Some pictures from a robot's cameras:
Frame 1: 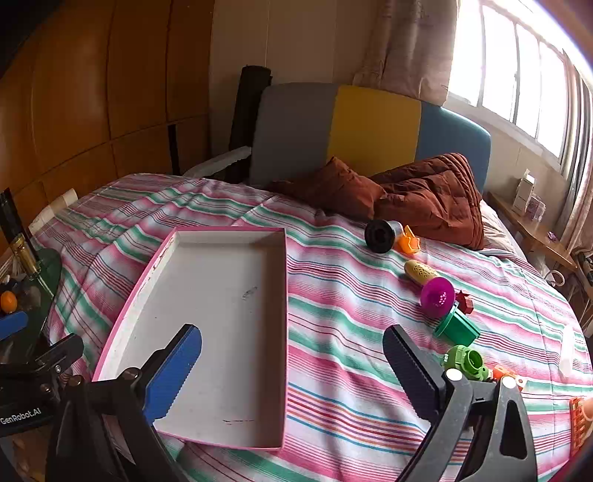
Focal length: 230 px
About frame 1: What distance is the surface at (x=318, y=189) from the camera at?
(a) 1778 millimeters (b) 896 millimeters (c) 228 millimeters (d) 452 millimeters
(d)
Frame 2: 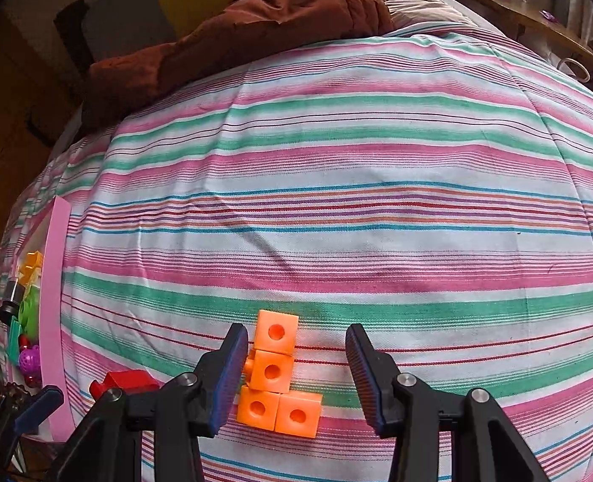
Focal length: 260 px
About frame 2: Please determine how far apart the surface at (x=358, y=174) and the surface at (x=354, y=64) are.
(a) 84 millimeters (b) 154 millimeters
(b)
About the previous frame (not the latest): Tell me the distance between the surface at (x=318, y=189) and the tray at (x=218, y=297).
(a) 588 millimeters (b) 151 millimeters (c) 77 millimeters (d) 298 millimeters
(d)
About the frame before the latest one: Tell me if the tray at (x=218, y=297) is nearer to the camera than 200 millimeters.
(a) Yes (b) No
(b)
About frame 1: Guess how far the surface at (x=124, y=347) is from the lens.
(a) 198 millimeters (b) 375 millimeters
(a)
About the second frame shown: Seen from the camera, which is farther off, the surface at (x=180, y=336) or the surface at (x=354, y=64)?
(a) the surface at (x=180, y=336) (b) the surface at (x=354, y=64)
(b)
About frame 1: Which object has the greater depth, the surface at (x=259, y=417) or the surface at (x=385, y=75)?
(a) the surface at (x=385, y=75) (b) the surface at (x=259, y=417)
(a)
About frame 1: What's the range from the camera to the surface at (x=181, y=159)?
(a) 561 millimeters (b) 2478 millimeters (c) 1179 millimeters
(c)
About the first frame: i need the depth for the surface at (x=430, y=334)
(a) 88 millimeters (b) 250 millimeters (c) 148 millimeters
(b)
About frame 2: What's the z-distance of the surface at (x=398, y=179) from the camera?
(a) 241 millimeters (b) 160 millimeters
(b)
